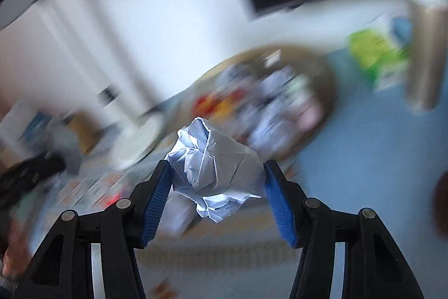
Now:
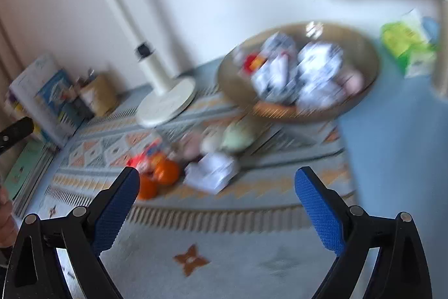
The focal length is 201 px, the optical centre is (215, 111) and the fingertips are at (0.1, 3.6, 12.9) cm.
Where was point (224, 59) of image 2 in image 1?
[185, 94]
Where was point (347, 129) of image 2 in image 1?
[307, 163]
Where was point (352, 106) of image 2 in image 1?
[313, 138]
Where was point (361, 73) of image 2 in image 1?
[319, 100]
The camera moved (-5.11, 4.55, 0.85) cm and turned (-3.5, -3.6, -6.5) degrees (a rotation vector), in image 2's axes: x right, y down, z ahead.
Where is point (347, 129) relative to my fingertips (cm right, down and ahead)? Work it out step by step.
Match in image 1: (307, 163)
Lens distortion: too large to triangulate
Depth ≈ 23.2 cm
Right of the camera ≈ 18.2 cm
Down from the camera ≈ 2.4 cm
From the fingertips = (right, down, depth) − fingertips = (18.2, 2.4, 23.2) − (0.1, 3.6, 12.9) = (18.1, -1.2, 10.3) cm
Would closing now pinch that exact spot? no
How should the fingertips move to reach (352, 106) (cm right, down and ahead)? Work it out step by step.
Match in image 1: (313, 138)
Lens distortion: too large to triangulate
Depth ≈ 20.6 cm
Right of the camera ≈ 17.0 cm
Down from the camera ≈ -0.6 cm
From the fingertips = (right, down, depth) − fingertips = (17.0, -0.6, 20.6) − (0.1, 3.6, 12.9) = (16.9, -4.2, 7.7) cm
Would closing now pinch that exact spot? no
